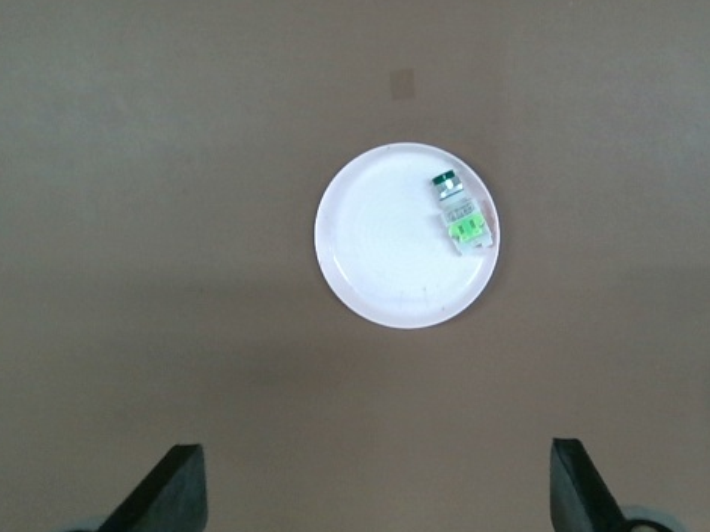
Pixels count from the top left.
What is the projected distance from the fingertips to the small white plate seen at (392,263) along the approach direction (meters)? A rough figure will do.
0.44 m or so.
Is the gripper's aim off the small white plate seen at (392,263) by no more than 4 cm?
yes
